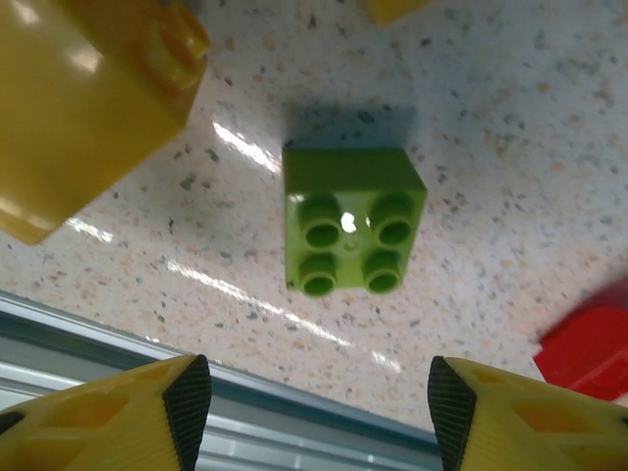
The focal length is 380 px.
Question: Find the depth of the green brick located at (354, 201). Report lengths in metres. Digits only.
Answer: 0.083

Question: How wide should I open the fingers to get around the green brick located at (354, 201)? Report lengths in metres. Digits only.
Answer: 0.030

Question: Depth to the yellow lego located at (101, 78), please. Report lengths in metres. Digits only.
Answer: 0.050

